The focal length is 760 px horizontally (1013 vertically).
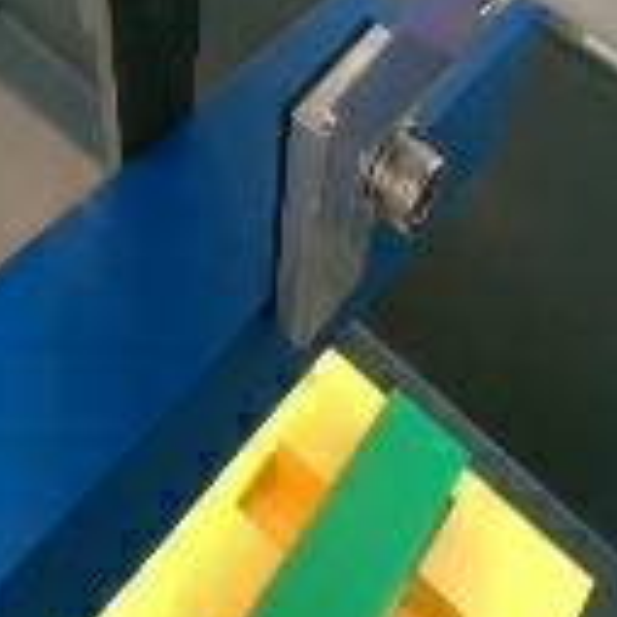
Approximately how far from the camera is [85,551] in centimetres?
12.3

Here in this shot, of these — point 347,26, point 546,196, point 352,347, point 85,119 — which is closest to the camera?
point 347,26

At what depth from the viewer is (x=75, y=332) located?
0.433 feet

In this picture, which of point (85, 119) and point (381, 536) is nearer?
point (381, 536)

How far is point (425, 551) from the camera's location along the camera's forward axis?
1.043 feet

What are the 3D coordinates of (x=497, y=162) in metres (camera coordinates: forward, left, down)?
(0.366, -0.084, -0.049)

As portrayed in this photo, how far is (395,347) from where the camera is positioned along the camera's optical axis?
43.8cm

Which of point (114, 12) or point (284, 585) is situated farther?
point (284, 585)

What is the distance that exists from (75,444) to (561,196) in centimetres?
28.3

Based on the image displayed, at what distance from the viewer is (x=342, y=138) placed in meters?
0.12

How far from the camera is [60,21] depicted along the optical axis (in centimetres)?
49.4

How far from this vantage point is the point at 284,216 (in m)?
0.13

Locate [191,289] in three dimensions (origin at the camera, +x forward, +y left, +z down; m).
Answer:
(0.142, 0.022, -0.003)

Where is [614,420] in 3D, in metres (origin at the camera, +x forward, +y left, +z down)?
(0.381, -0.142, 0.040)

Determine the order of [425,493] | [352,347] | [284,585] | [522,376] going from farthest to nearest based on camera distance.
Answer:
[352,347], [522,376], [425,493], [284,585]

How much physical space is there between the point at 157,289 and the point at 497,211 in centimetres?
26.2

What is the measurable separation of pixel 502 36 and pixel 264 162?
0.07m

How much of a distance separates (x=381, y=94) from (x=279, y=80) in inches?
2.42

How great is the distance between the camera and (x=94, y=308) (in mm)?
136

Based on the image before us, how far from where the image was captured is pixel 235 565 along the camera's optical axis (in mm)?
305

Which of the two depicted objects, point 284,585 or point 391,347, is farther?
point 391,347
